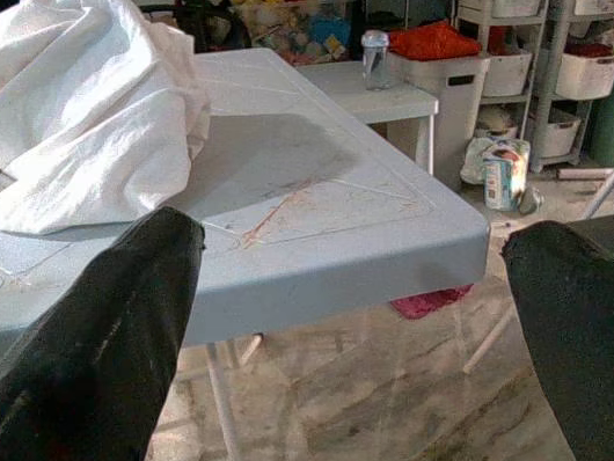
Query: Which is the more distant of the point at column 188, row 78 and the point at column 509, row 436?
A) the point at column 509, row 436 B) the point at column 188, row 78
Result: A)
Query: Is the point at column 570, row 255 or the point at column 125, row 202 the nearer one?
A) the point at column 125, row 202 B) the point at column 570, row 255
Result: B)
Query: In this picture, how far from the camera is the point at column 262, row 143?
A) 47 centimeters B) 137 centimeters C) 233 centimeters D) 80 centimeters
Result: A)
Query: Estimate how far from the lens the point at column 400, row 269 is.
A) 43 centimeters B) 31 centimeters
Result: B)
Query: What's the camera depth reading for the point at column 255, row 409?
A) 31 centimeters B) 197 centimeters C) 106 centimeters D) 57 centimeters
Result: C)
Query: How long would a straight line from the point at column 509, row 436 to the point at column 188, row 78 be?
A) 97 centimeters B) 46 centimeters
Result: A)
